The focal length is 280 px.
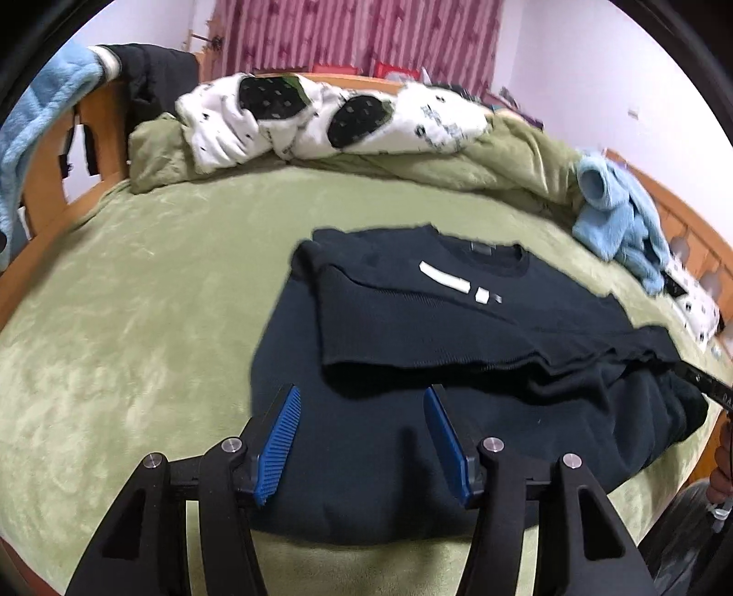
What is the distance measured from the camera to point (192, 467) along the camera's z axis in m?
0.066

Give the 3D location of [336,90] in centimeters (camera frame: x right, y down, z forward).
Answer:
(-6.2, -54.6, 51.0)

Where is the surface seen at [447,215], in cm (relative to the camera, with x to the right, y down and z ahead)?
(15.9, -19.4, 48.6)

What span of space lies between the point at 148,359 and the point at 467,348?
0.824 feet

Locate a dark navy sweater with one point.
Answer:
[458, 330]

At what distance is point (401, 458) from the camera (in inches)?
5.78

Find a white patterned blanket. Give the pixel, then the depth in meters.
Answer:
(321,119), 0.511 meters

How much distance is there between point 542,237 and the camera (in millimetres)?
523

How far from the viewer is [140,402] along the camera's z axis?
16.0 cm

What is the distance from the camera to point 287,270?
0.979ft

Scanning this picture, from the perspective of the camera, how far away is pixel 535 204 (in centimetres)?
64.9

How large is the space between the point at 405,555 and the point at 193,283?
12.11 inches

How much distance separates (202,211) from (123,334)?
0.890 feet

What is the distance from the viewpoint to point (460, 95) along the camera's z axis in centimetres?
52.0

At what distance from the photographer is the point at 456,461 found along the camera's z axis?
0.073 metres

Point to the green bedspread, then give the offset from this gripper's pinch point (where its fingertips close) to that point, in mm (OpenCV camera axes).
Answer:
(138,321), offset (-222, -32, 85)

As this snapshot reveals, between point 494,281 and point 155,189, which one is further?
point 155,189

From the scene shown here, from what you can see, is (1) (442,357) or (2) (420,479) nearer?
(2) (420,479)

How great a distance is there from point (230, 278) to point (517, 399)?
11.56 inches

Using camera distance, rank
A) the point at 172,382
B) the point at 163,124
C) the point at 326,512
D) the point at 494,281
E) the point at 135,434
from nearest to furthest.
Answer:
the point at 326,512
the point at 135,434
the point at 172,382
the point at 494,281
the point at 163,124
